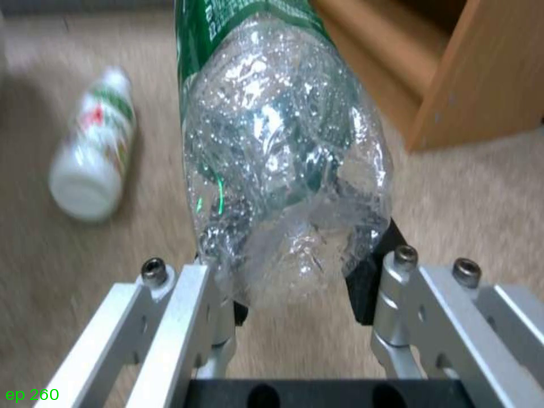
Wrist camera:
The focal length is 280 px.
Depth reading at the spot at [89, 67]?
36.5 cm
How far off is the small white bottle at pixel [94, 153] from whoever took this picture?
22.0 cm
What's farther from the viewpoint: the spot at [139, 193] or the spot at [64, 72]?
the spot at [64, 72]
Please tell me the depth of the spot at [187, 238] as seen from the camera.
24.5 cm
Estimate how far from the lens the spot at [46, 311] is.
19.1 cm
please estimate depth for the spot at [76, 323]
19.0 cm
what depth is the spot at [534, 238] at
31.9 cm
